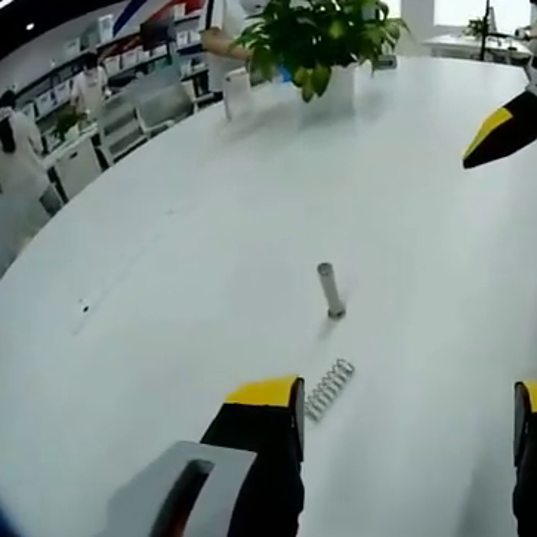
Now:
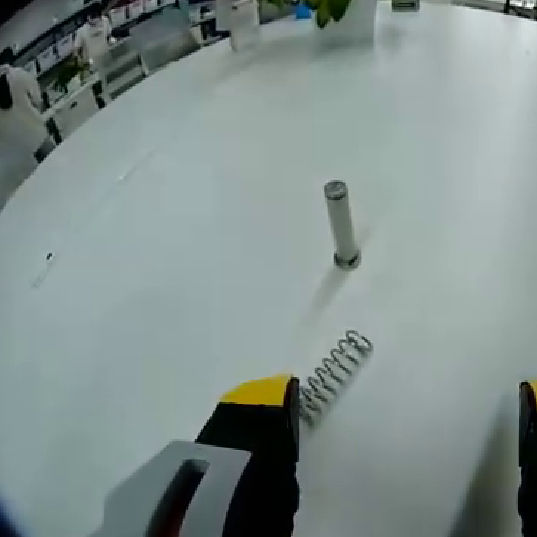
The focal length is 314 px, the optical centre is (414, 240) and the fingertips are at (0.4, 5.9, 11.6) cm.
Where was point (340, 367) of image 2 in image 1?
[330, 387]
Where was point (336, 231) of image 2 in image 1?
[327, 295]
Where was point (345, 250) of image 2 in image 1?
[334, 307]
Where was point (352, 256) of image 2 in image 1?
[340, 310]
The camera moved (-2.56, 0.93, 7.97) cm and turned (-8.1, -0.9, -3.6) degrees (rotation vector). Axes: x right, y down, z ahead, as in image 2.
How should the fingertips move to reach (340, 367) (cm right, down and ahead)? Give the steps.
In image 1: (330, 387)
Lens distortion: too large to triangulate
Estimated depth ≈ 14.7 cm
Right of the camera ≈ -3.8 cm
Down from the camera ≈ 6.5 cm
Offset = (right, down, depth) - fingertips = (-3.8, 6.5, 14.7) - (0.4, 5.9, 11.6) = (-4.2, 0.6, 3.1) cm
If I closed now, would that point be between the fingertips? no
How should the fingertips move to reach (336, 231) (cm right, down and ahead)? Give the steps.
In image 1: (327, 295)
Lens distortion: too large to triangulate
Estimated depth ≈ 17.0 cm
Right of the camera = (x - centre x) · depth / focal length = (336 - 414) · 17.0 / 314 = -4.2 cm
Down from the camera = (y - centre y) · depth / focal length = (231 - 240) · 17.0 / 314 = -0.5 cm
Offset = (right, down, depth) - fingertips = (-4.2, -0.5, 17.0) - (0.4, 5.9, 11.6) = (-4.6, -6.4, 5.4) cm
If I closed now, would that point be between the fingertips? no
